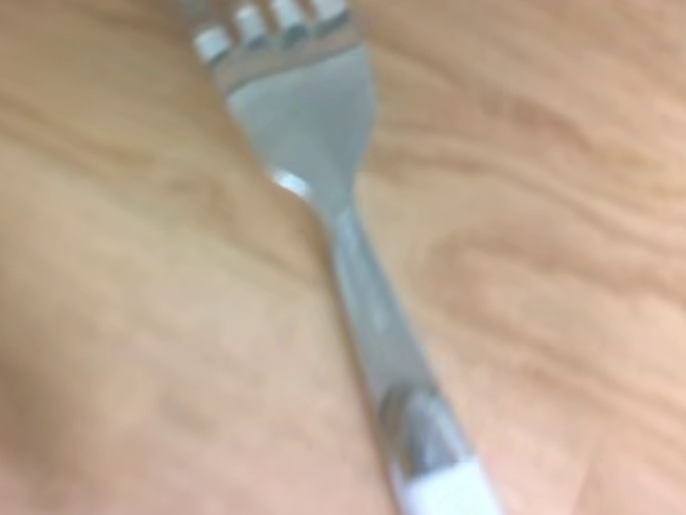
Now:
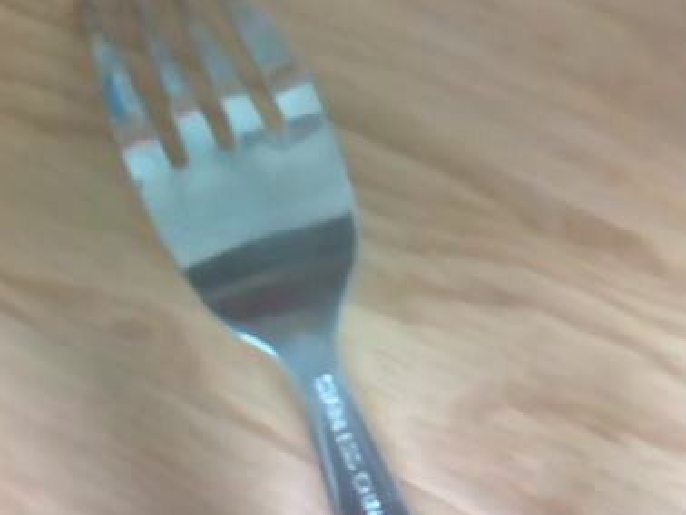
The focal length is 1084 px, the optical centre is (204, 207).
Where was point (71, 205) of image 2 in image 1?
[131, 86]
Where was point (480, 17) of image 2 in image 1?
out of view
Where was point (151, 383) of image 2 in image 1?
[197, 228]
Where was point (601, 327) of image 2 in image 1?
[542, 190]
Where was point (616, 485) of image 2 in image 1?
[551, 308]
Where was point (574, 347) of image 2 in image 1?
[522, 204]
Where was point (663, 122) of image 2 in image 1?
[591, 34]
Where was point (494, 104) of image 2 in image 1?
[464, 16]
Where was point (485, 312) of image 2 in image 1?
[455, 177]
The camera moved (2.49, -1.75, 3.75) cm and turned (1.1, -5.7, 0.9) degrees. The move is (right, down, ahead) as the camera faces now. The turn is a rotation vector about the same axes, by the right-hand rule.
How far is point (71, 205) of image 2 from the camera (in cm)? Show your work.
Match in image 1: (131, 86)
Lens distortion: small
Corrected for the turn = (131, 86) rotated by (-1.1, 5.7, -0.9) degrees = (237, 108)
Shift in x = 237 − 71 = 166 px
Pixels from centre = 237 − 204 = 33 px
Depth = (focal length × move right − pixels from centre × move ahead) / shift = (1084 × 2.49 − 33 × 3.75) / 166 = (2699.16 − 123.75) / 166 = 2575.41 / 166 = 15.5 cm
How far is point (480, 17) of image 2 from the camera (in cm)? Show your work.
Match in image 1: out of view, so can't triangulate
Depth by eye ≈ 16.3 cm
